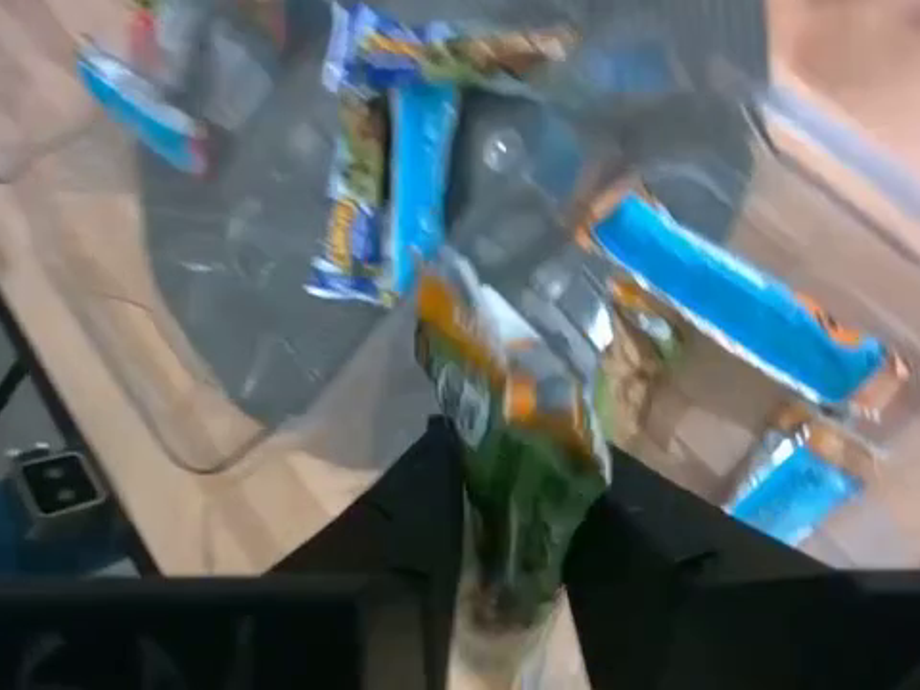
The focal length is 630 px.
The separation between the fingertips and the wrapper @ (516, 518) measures 1.0 in.
